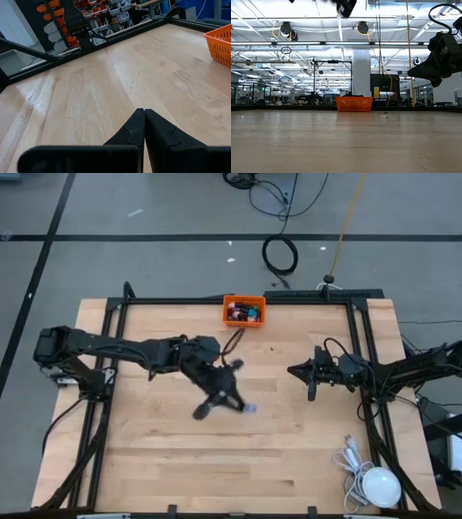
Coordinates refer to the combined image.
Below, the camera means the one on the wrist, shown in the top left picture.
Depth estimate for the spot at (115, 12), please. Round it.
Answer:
190 cm.
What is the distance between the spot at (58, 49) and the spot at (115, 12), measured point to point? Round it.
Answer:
110 cm.
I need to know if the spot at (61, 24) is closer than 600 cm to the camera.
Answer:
Yes.
